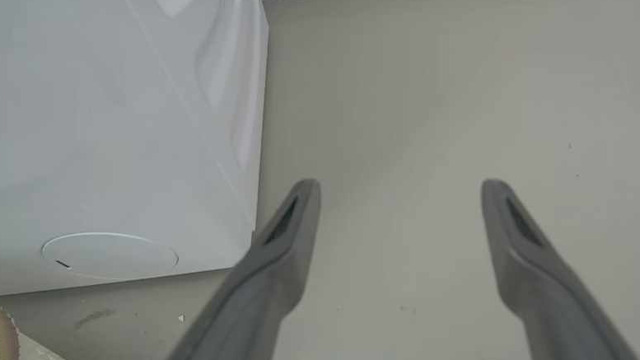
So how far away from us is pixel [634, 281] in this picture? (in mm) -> about 415 mm
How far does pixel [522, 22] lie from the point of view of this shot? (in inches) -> about 28.1 in
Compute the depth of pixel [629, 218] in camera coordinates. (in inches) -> about 18.1 in
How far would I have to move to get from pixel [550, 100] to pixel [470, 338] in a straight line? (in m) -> about 0.402 m
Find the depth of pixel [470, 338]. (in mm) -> about 417 mm
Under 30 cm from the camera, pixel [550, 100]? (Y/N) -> N
